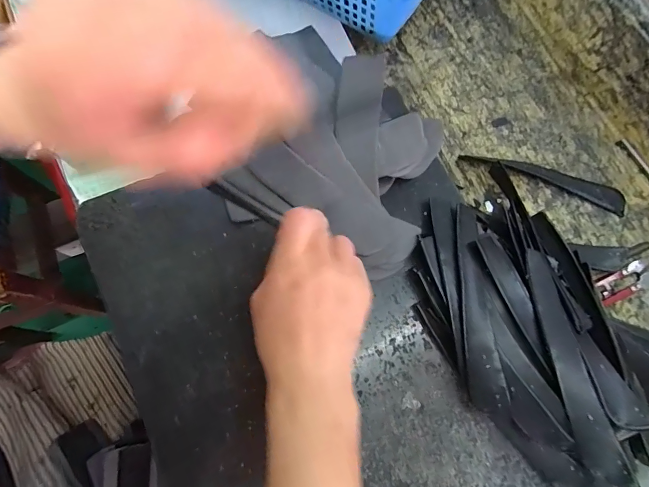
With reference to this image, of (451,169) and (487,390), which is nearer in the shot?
(487,390)

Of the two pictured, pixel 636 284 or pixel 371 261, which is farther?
pixel 636 284

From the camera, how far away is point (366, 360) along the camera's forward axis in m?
0.271

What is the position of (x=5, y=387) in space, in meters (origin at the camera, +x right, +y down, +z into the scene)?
(-0.276, 0.125, 0.307)

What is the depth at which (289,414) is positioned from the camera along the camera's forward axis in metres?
0.196

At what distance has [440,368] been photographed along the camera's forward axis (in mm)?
272

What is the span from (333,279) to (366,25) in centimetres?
26.0

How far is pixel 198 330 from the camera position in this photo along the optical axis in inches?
10.69

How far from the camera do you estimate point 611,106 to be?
1.199 feet

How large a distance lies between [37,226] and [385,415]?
2.959ft

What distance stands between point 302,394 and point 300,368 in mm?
14

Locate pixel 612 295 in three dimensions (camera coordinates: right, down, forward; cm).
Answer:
(25.8, 4.7, 31.6)

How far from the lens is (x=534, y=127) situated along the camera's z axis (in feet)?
1.207

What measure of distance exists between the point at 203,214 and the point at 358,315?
158mm

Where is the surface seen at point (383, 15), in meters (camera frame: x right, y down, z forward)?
(0.052, -0.201, 0.312)

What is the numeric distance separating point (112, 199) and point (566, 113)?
1.479 feet

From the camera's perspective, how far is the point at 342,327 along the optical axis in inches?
8.43

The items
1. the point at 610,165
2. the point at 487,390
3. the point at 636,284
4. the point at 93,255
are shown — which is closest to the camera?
the point at 487,390

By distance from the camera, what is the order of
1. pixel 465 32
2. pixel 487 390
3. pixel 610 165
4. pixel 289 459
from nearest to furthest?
pixel 289 459
pixel 487 390
pixel 610 165
pixel 465 32

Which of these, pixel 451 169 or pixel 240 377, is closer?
pixel 240 377

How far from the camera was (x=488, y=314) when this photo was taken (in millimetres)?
275

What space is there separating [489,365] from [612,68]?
32.4 centimetres

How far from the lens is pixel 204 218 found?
0.295 meters
